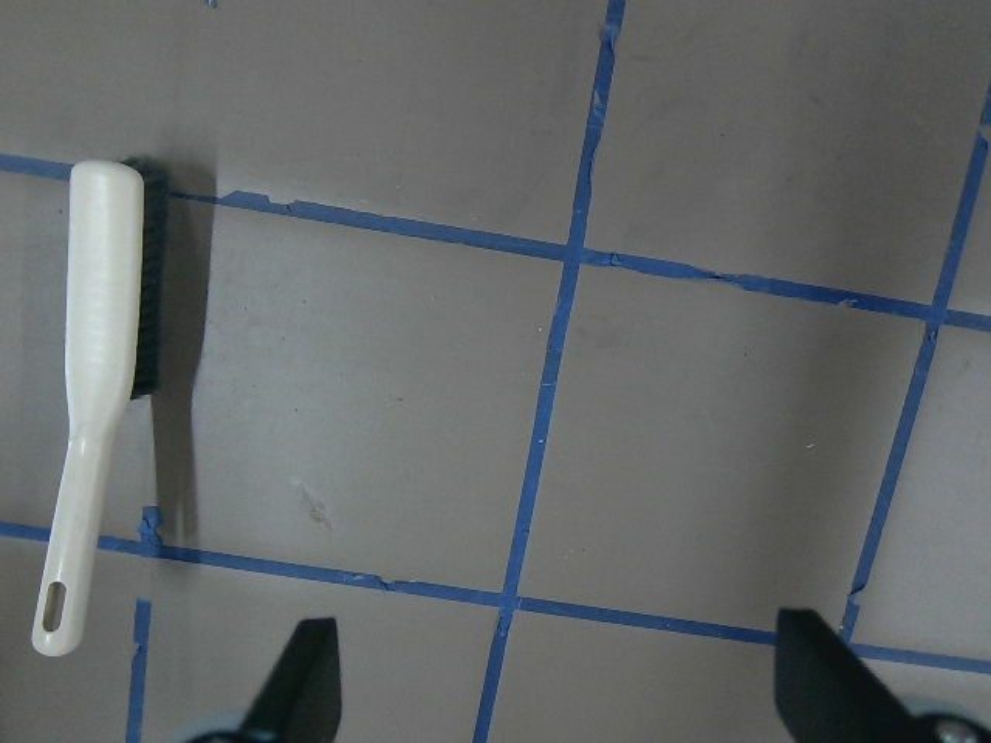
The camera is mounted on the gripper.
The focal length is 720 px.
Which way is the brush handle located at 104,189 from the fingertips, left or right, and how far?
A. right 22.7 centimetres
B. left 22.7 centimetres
B
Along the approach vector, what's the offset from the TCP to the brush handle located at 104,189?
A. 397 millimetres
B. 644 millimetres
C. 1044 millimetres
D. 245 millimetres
D
